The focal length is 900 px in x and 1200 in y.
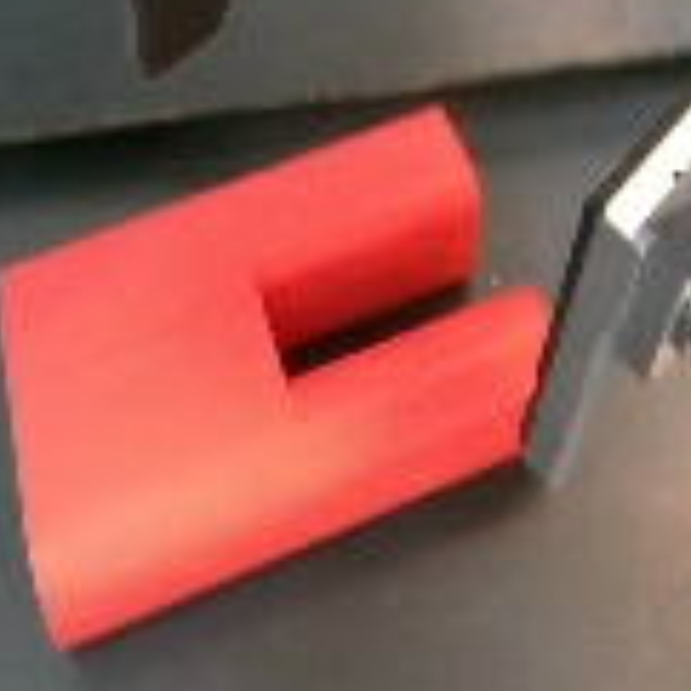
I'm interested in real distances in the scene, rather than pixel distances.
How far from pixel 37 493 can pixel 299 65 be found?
0.351ft

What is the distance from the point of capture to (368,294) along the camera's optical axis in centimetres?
19.1

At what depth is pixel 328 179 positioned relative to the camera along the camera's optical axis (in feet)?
0.626

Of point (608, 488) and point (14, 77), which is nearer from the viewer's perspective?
point (608, 488)

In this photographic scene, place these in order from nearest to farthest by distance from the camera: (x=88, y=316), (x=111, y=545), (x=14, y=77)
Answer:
1. (x=111, y=545)
2. (x=88, y=316)
3. (x=14, y=77)

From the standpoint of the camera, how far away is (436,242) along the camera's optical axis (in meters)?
0.191

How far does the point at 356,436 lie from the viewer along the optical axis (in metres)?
0.162

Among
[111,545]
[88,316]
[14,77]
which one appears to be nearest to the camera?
[111,545]

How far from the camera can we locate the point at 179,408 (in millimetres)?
163

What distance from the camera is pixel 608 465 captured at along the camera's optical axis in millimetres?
183

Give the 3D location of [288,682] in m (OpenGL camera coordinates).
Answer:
(-0.010, -0.046, -0.162)

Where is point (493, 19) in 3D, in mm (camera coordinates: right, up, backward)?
(36, 60, -224)

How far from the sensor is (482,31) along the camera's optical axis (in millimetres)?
224

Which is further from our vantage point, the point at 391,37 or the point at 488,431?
the point at 391,37

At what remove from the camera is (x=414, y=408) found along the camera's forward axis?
164mm

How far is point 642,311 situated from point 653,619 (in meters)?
0.069

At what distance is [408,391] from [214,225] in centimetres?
5.0

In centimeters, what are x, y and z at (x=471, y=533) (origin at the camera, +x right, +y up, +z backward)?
(2.4, -2.8, -17.6)

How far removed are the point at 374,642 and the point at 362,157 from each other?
0.253 feet

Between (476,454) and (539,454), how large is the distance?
30mm

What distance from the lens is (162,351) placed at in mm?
170

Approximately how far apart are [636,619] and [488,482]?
0.111 feet
